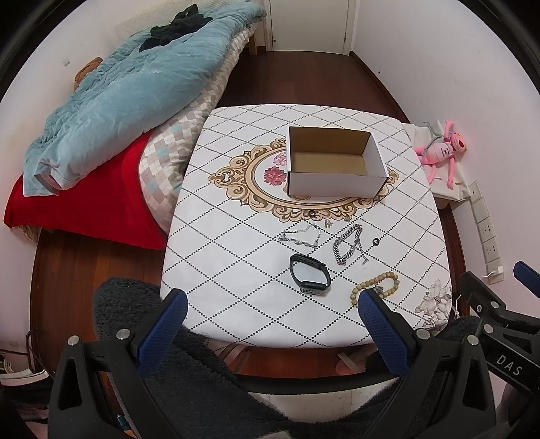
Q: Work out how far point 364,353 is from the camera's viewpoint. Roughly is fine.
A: Somewhere near 20 inches.
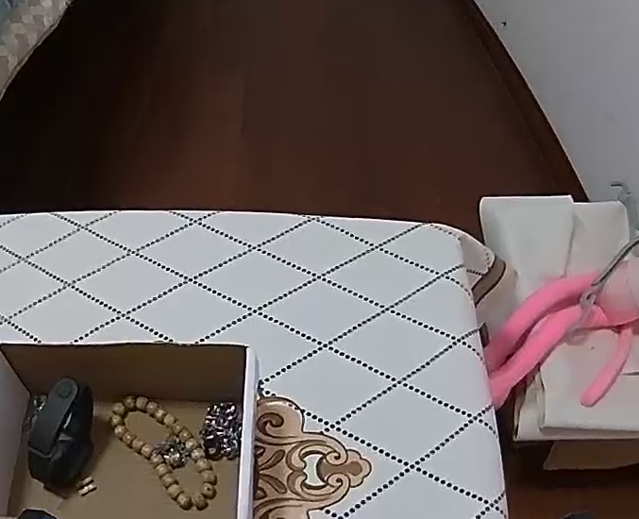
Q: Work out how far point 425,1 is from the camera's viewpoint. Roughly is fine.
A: Somewhere near 76 inches.
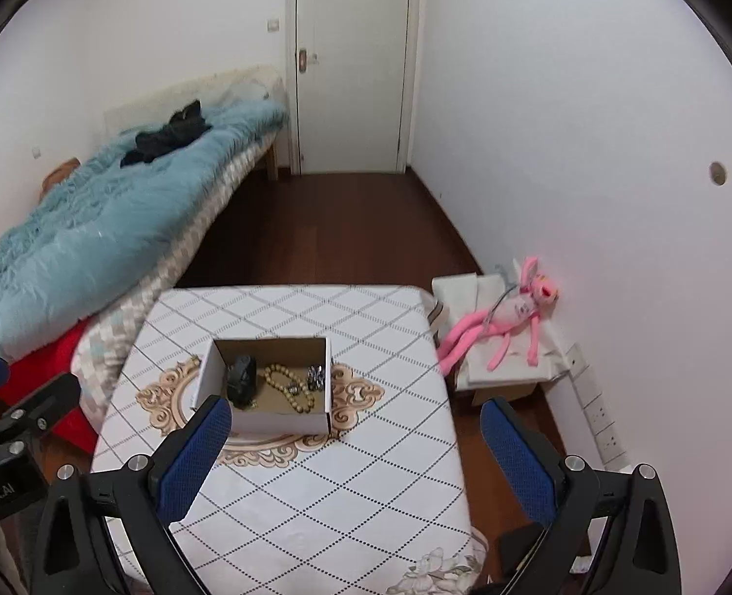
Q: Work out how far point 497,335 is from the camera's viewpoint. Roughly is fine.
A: Somewhere near 34 inches.
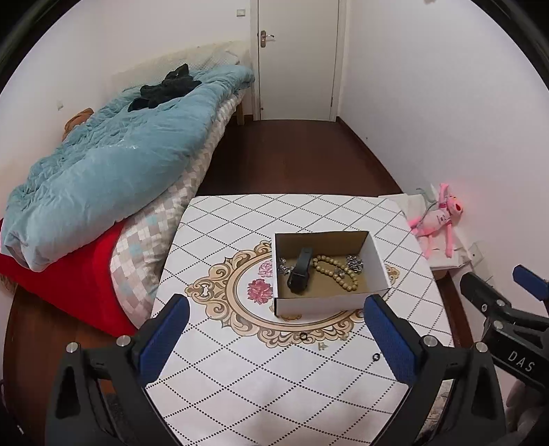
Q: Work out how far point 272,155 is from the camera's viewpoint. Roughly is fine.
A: Somewhere near 61 inches.
